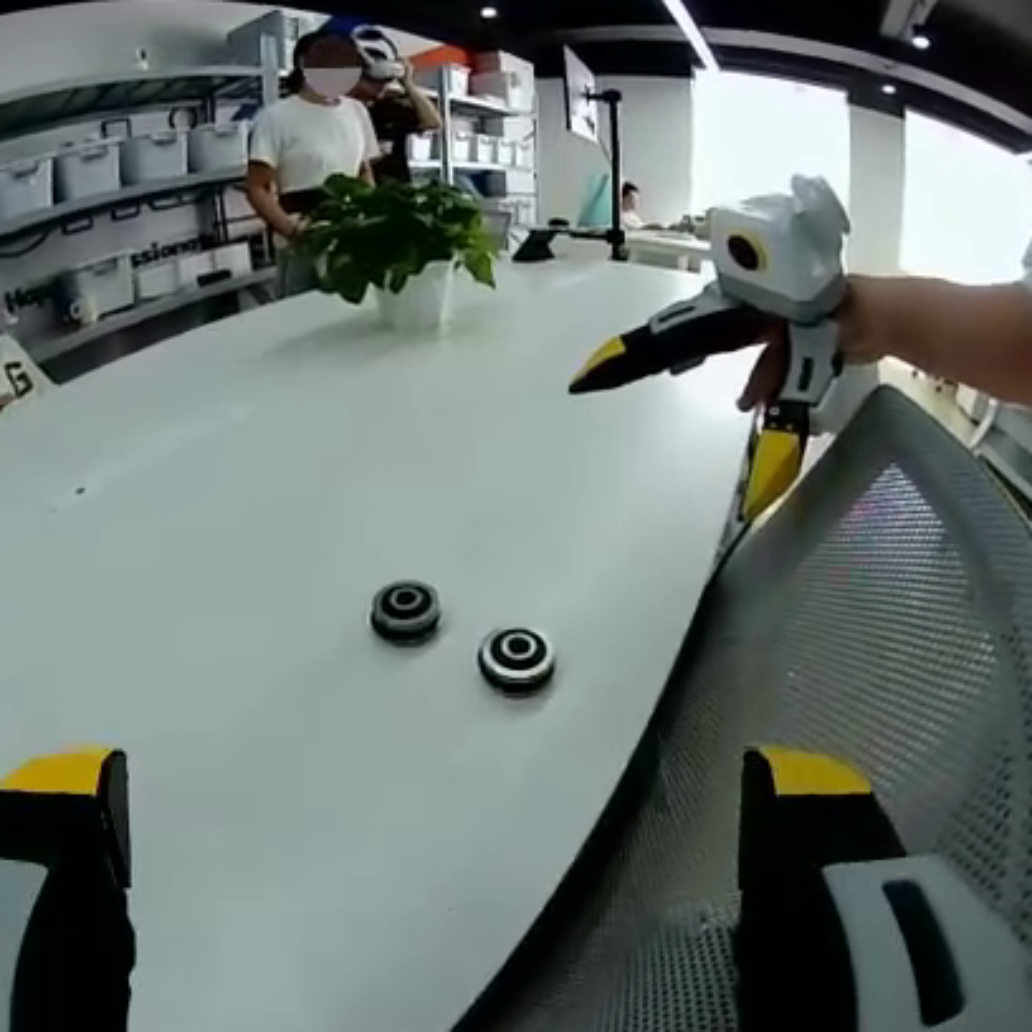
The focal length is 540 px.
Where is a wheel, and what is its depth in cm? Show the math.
Position in the image: (408, 615)
Edge pixels: (370, 612), (441, 612)
Size in pixels = 441 - 370 = 71 px
True size ≈ 4.3 cm
Distance from the camera = focal length · true size / size in pixels = 540 · 4.3 / 71 = 32.7 cm
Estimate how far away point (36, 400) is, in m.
0.872
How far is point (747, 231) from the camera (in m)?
0.229
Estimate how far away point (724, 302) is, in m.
0.287
